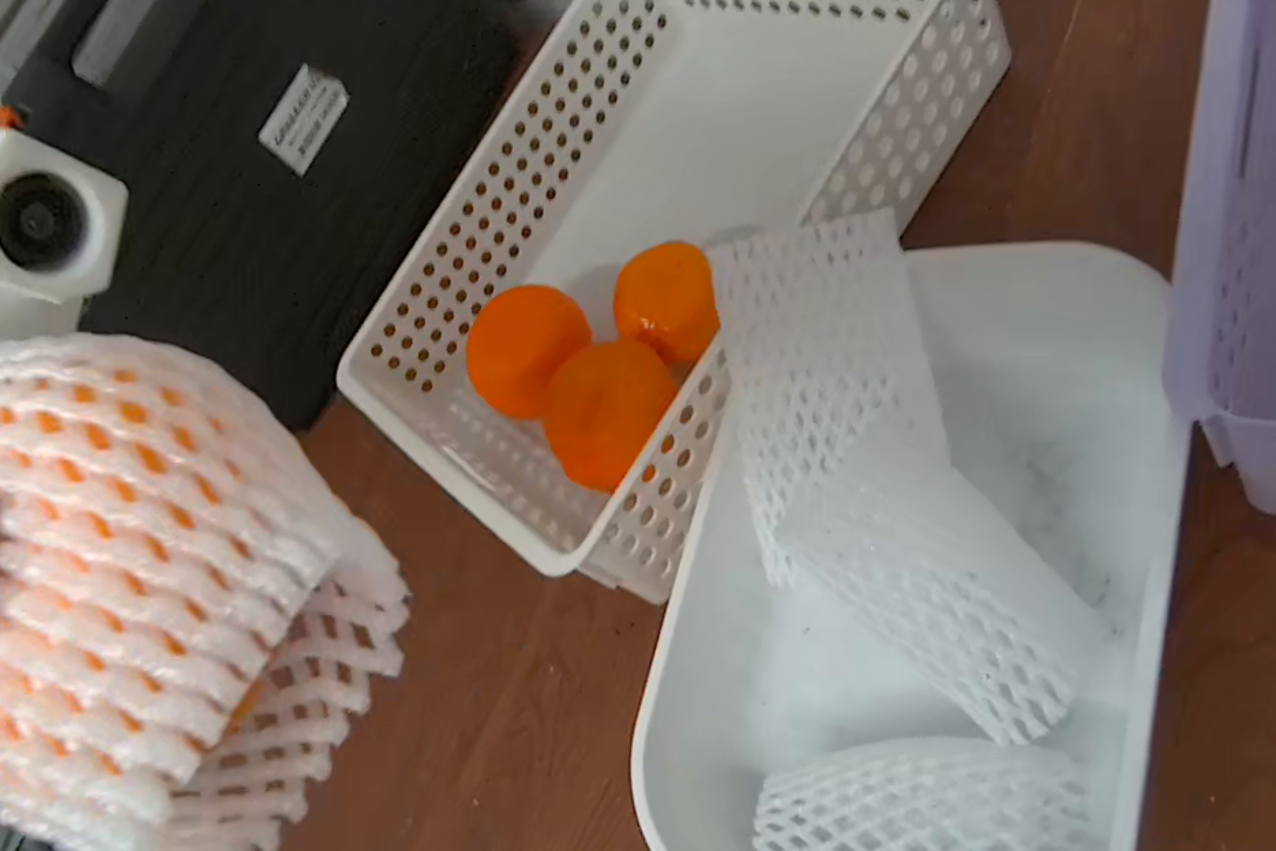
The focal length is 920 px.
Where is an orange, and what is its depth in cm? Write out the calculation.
Position in the image: (530, 330)
Opposite edges: (486, 400), (559, 291)
Size in pixels = √((559 - 486)² + (400 - 291)²) = 131 px
Actual size ≈ 7.0 cm
Distance = focal length × actual size / size in pixels = 920 × 7.0 / 131 = 49.2 cm
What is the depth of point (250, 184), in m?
0.639
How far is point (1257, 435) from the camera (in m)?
0.265
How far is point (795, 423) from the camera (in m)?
0.365
